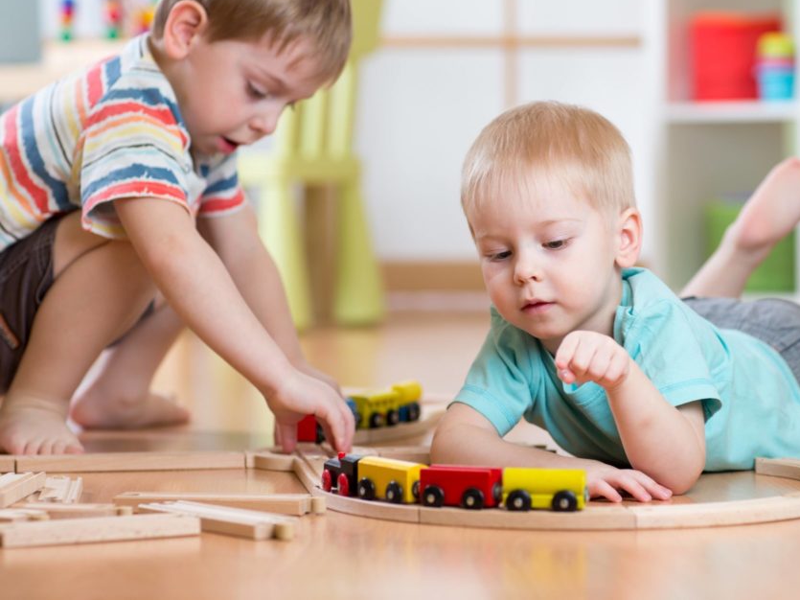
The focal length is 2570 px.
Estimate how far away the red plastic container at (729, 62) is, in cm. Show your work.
Endpoints: (687, 28), (781, 28)
Physical size: about 18.2 cm
Size in pixels = 781 - 687 = 94 px
Depth = focal length * physical size / size in pixels = 2570 * 18.2 / 94 = 497.6 cm
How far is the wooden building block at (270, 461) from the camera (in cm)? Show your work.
Endpoints: (243, 458), (295, 463)
Physical size: about 4.8 cm
Size in pixels = sqrt((295 - 243)^2 + (463 - 458)^2) = 52 px
Depth = focal length * physical size / size in pixels = 2570 * 4.8 / 52 = 237.2 cm
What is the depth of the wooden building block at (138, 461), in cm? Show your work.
Endpoints: (0, 466), (246, 459)
Physical size: about 22.4 cm
Size in pixels = sqrt((246 - 0)^2 + (466 - 459)^2) = 246 px
Depth = focal length * physical size / size in pixels = 2570 * 22.4 / 246 = 234.0 cm
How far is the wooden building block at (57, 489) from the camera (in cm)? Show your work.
Endpoints: (41, 489), (82, 491)
Physical size: about 3.5 cm
Size in pixels = sqrt((82 - 41)^2 + (491 - 489)^2) = 41 px
Depth = focal length * physical size / size in pixels = 2570 * 3.5 / 41 = 219.4 cm
